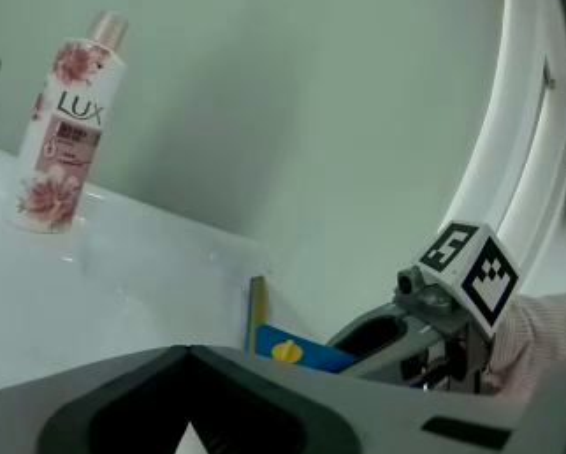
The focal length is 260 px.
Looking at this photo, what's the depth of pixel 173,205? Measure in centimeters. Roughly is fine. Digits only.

45

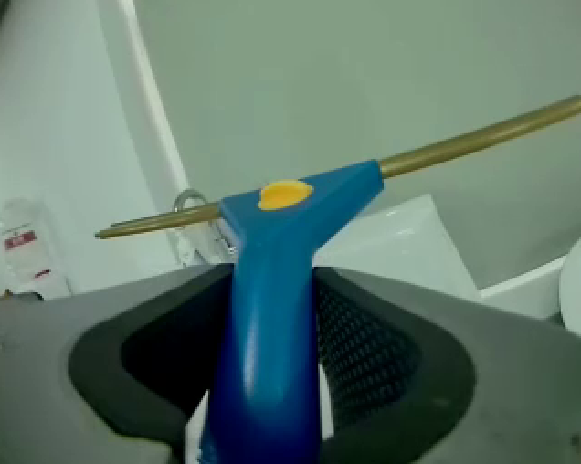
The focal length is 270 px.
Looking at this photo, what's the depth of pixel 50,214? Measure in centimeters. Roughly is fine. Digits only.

129

